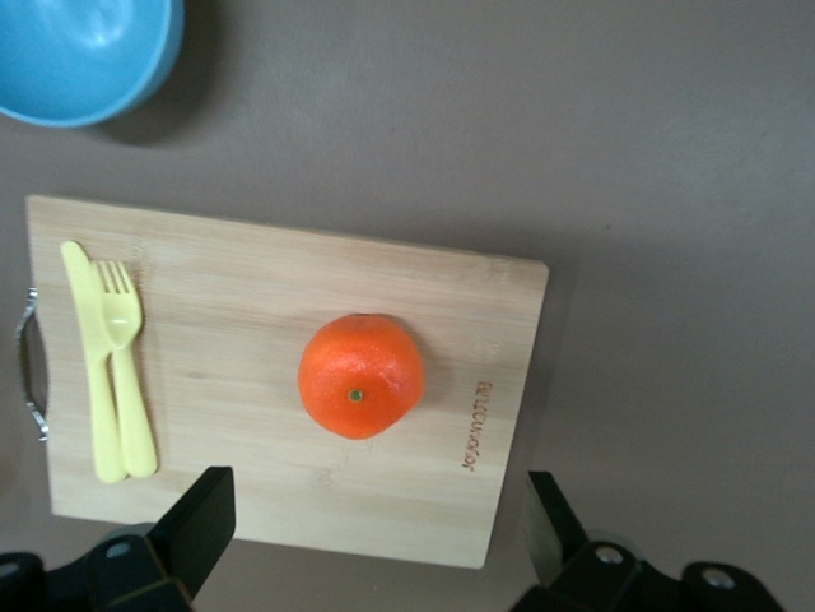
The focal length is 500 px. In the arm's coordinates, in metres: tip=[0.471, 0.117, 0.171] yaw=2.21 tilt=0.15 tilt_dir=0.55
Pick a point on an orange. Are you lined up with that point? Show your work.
Orange: pixel (361, 376)
Spot straight below the gripper: (396, 371)
Error right in the picture ~ -0.020 m
Error up in the picture ~ -0.001 m
Picture right, in the arm's axes = (cos(yaw), sin(yaw)) = (cos(2.21), sin(2.21)) = (-0.597, 0.803)
Picture up, in the arm's axes = (-sin(yaw), cos(yaw)) = (-0.803, -0.597)
Move = error right * picture right + error up * picture up = -0.020 * (-0.597, 0.803) + (-0.001) * (-0.803, -0.597) = (0.013, -0.015) m
Goal = tip + move = (0.471, 0.117) + (0.013, -0.015) = (0.484, 0.102) m
Length of the move = sqrt(0.013**2 + (-0.015)**2) = 0.01985 m
Lined up (within 0.02 m)? 0.01985 < 0.02, so yes
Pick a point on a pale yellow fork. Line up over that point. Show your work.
Pale yellow fork: pixel (120, 298)
Spot straight below the gripper: (396, 371)
Error right in the picture ~ -0.180 m
Error up in the picture ~ 0.036 m
Picture right, in the arm's axes = (cos(yaw), sin(yaw)) = (cos(2.21), sin(2.21)) = (-0.597, 0.803)
Picture up, in the arm's axes = (-sin(yaw), cos(yaw)) = (-0.803, -0.597)
Move = error right * picture right + error up * picture up = -0.180 * (-0.597, 0.803) + 0.036 * (-0.803, -0.597) = (0.079, -0.166) m
Goal = tip + move = (0.471, 0.117) + (0.079, -0.166) = (0.550, -0.049) m
Length of the move = sqrt(0.079**2 + (-0.166)**2) = 0.184 m
Lined up before the move (within 0.02 m)? 0.184 >= 0.02, so no
